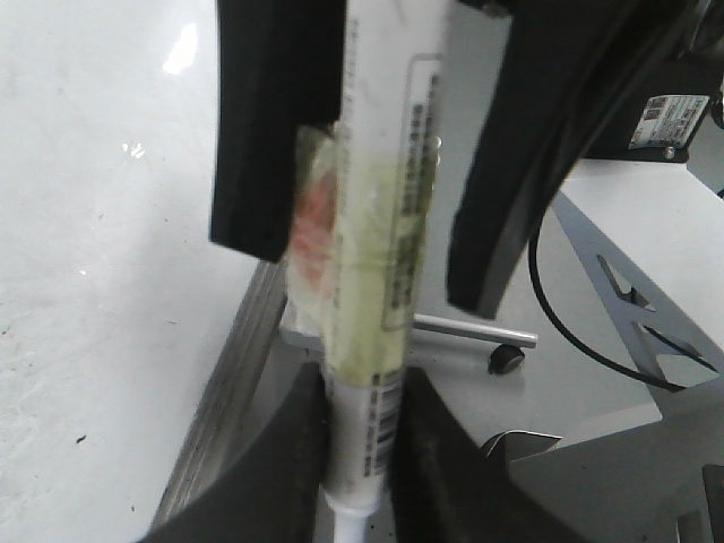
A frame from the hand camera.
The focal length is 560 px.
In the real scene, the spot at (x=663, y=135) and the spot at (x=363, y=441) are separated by 15.7 inches, point to point.
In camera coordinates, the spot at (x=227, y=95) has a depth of 3.8 inches.
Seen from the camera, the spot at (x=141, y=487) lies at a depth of 8.2 inches.
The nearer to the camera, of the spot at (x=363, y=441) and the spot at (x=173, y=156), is the spot at (x=363, y=441).
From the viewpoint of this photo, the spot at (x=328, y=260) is 4.2 inches away.
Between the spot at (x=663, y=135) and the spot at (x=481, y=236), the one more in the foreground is the spot at (x=481, y=236).
